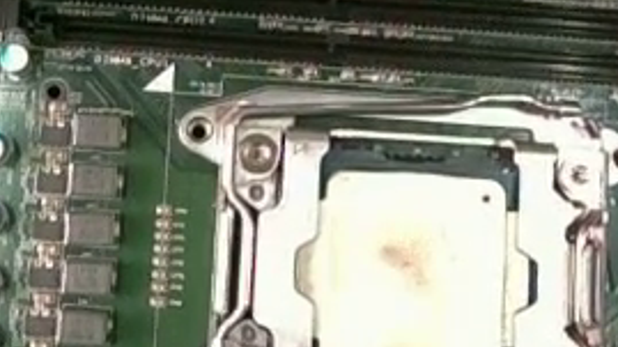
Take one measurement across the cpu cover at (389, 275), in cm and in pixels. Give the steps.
Actual size ≈ 8.3 cm
Edges: (214, 269), (606, 283)
Size in pixels = √((606 − 214)² + (283 − 269)²) = 392 px
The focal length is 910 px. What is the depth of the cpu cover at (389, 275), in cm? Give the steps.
Depth = focal length × actual size ÷ size in pixels = 910 × 8.3 ÷ 392 = 19.3 cm
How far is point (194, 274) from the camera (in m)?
0.196
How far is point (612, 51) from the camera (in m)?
0.201
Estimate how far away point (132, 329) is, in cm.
19.5
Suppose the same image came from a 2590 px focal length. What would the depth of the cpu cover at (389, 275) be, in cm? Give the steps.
Depth = focal length × actual size ÷ size in pixels = 2590 × 8.3 ÷ 392 = 54.8 cm
